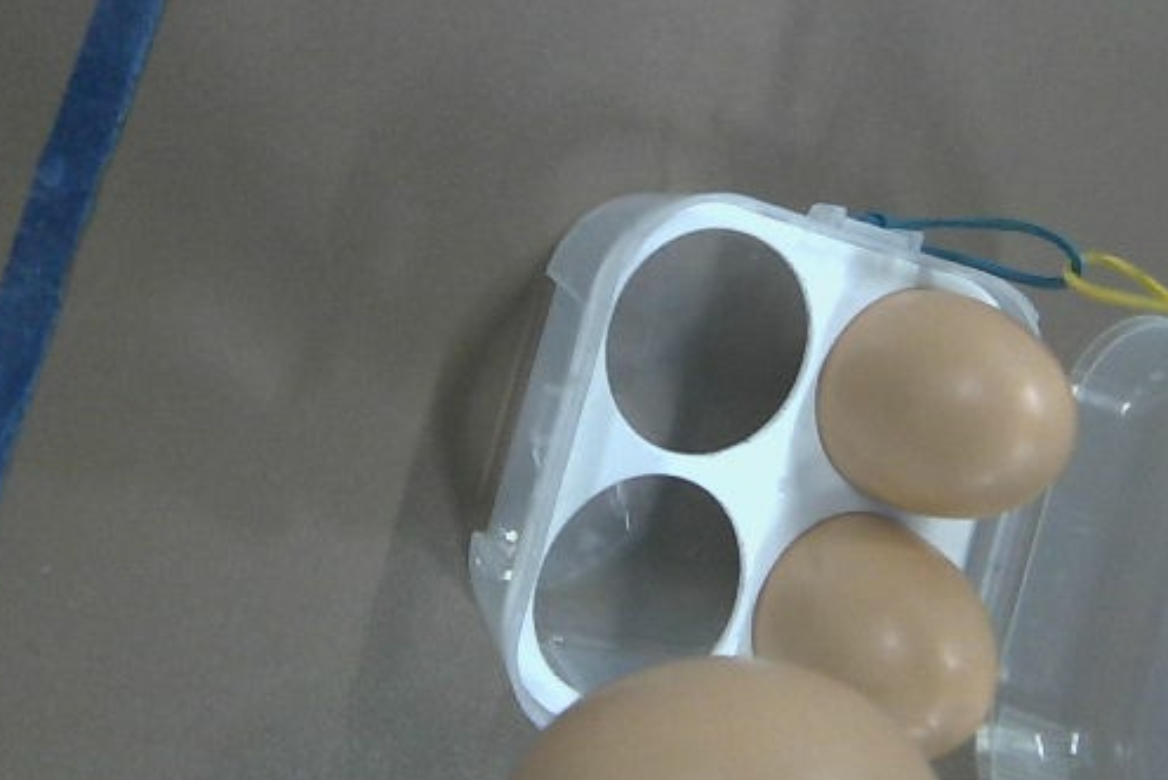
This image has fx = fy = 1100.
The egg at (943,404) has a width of 5 cm.
